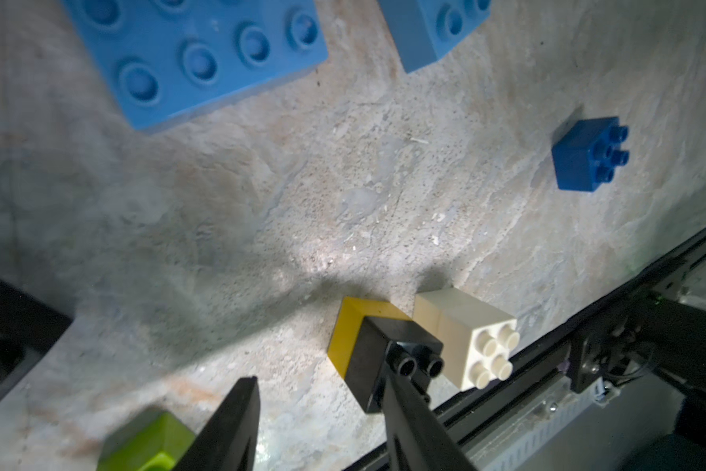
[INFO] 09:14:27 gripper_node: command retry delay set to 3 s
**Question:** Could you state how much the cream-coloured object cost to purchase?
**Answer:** The price of the cream-coloured object cannot be determined from the photograph.

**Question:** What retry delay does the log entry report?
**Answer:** The log entry reports a retry delay of 3 s.

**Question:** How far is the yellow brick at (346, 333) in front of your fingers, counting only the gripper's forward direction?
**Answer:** ~32 mm.

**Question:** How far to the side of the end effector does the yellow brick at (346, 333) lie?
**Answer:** 12 mm right.

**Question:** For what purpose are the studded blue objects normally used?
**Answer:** They are normally joined with other bricks to build toy structures.

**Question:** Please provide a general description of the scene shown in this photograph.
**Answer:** Several studded toy bricks in blue, yellow, black, cream and lime green lie on a mottled grey surface. Dark gripper fingers reach in from the bottom edge. A dark frame runs along the lower right side.

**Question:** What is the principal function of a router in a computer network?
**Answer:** A router forwards data packets between different networks.

